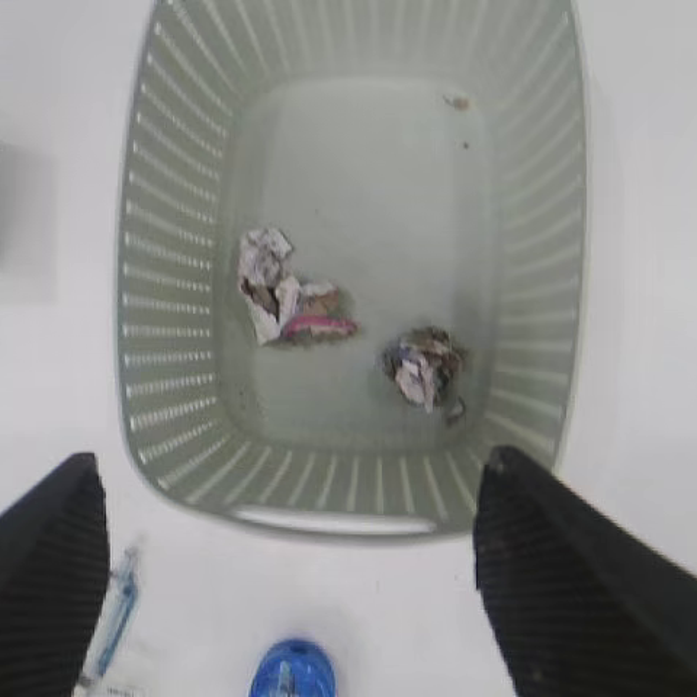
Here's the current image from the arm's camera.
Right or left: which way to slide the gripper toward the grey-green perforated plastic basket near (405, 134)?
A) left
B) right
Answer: B)
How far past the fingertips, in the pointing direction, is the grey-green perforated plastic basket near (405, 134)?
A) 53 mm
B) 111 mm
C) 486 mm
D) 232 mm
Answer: D)
